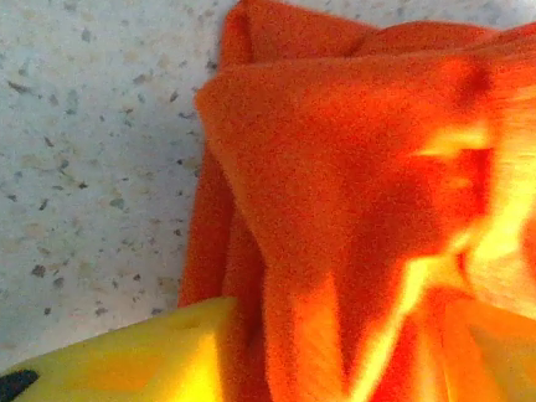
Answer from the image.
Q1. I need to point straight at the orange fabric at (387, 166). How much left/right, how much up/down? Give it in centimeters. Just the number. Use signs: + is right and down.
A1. +0.8, -2.8

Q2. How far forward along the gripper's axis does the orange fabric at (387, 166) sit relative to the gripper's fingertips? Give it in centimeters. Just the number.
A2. 1.3

